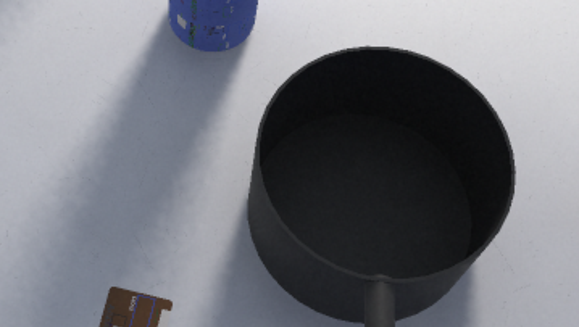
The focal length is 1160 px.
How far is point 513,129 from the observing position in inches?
41.94

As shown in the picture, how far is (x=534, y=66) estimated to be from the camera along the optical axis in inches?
43.11

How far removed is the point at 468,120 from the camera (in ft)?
3.203

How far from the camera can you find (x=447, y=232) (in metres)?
1.013

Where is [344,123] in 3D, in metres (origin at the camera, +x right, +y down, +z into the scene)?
(0.048, -0.036, 1.045)

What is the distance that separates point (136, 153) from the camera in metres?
1.014

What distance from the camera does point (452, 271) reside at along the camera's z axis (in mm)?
880

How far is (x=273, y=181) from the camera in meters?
1.014

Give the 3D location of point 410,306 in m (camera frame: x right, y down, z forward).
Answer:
(0.094, 0.113, 0.945)

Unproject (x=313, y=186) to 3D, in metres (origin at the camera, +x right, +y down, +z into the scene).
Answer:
(0.020, 0.019, 1.016)

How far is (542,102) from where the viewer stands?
1.080 metres

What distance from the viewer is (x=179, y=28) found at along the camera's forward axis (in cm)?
104.2
